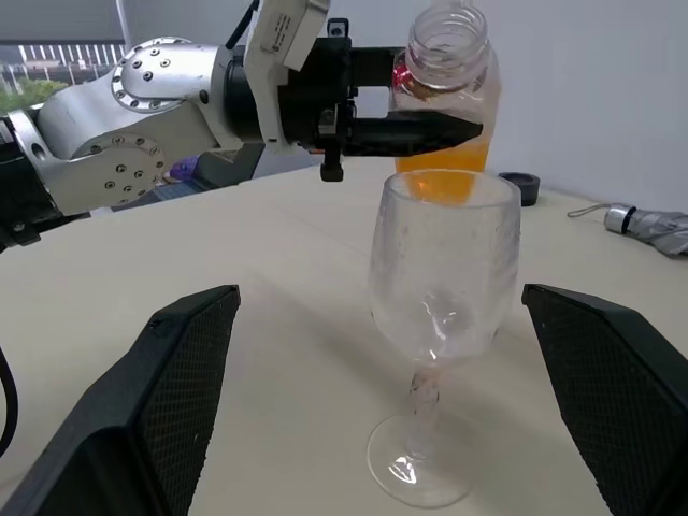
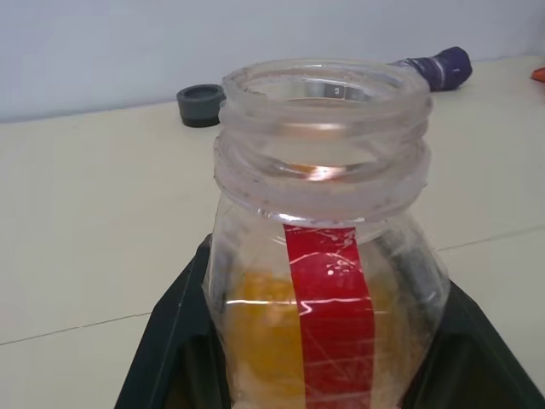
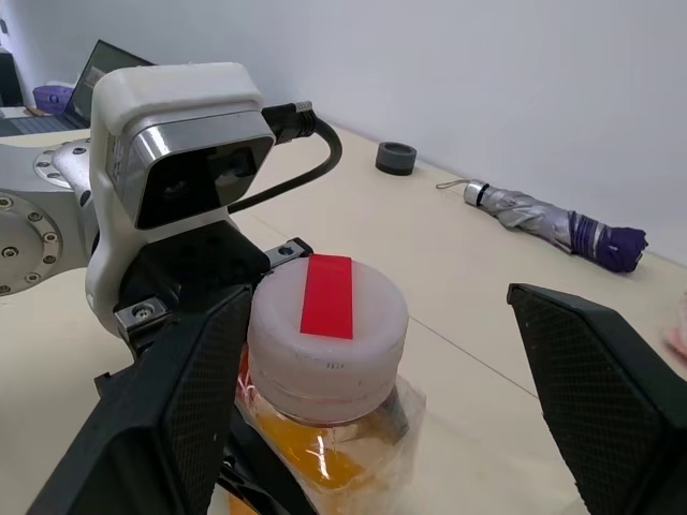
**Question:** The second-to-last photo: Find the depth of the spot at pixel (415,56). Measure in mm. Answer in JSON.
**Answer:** {"result_mm": 531}

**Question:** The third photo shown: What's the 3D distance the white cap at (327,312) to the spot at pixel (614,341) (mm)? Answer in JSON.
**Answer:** {"result_mm": 61}

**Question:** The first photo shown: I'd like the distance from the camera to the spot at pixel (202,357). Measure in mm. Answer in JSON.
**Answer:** {"result_mm": 77}

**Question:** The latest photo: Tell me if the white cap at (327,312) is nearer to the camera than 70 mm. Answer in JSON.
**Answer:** {"result": false}

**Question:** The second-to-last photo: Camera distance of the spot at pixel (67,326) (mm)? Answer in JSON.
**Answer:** {"result_mm": 193}

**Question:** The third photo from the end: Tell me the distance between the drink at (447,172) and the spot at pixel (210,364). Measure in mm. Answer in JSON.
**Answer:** {"result_mm": 166}

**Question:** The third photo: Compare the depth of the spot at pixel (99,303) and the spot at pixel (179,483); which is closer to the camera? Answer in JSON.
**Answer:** {"result": "spot at pixel (179,483)"}

